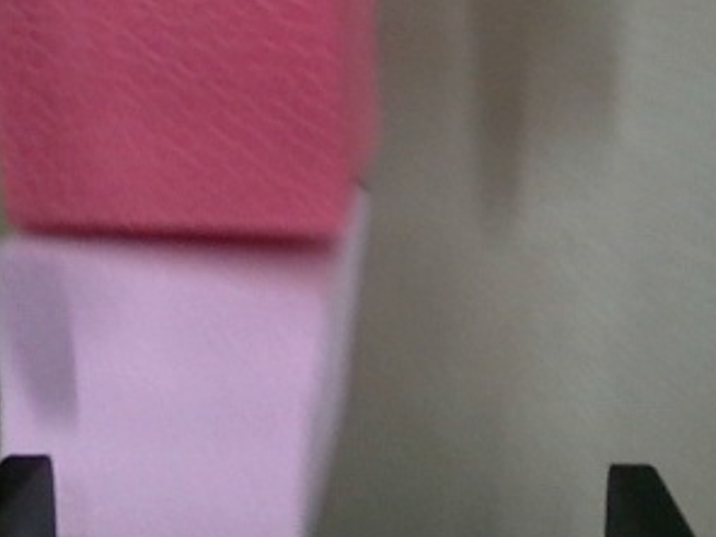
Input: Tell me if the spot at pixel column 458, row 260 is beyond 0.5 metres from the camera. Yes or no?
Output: no
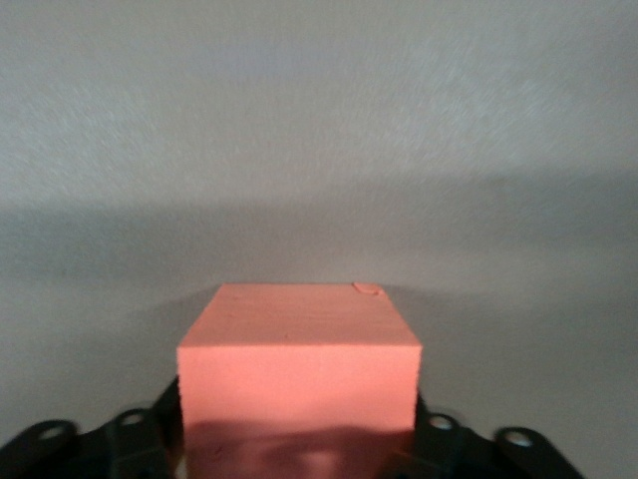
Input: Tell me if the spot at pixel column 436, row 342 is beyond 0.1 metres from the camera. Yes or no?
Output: yes
